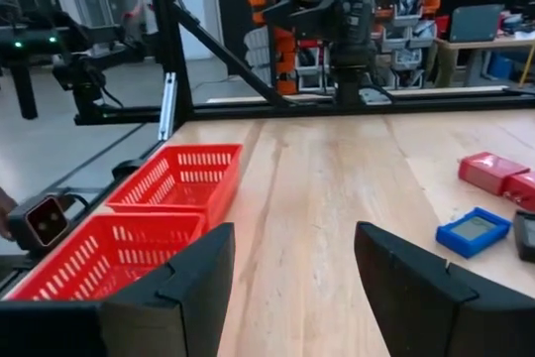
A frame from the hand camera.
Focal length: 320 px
forward distance from fingertips along the gripper's pointing direction to the red block at column 486, row 169:
10.2 inches
gripper lateral delta to the red block at column 486, row 169:
right 9.9 inches
